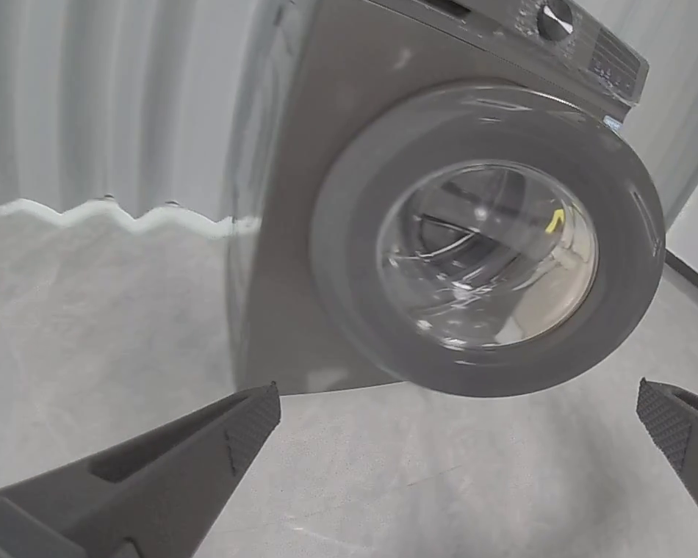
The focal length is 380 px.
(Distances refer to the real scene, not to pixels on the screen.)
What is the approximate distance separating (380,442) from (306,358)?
235 millimetres

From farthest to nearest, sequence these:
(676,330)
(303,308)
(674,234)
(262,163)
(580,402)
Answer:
(674,234)
(676,330)
(580,402)
(303,308)
(262,163)

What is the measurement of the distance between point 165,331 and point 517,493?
80.7cm

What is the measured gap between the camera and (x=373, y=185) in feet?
1.50

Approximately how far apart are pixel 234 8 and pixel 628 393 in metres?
1.55

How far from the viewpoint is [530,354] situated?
21.11 inches

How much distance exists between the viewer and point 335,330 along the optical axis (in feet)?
2.25

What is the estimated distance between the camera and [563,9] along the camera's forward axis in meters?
0.36

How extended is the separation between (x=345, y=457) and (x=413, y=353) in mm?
288

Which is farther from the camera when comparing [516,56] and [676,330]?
[676,330]

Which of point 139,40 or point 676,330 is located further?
point 676,330

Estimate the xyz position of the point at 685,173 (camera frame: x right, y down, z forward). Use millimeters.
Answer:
(2078, -583, 1716)

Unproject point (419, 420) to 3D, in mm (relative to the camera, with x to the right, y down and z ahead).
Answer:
(144, 315, 830)

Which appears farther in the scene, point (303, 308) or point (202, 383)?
point (202, 383)

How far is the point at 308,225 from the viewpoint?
0.52 meters

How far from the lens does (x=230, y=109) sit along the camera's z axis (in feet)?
2.91

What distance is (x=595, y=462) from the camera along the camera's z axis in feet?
2.61

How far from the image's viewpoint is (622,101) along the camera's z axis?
1.636ft

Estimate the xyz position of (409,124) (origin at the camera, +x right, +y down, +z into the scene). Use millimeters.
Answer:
(64, -175, 407)

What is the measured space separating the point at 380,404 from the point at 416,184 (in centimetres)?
55.4

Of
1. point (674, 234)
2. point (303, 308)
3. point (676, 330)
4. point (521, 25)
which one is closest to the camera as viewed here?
point (521, 25)

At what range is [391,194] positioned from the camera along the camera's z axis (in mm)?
464

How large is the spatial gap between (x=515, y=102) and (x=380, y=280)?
305 millimetres
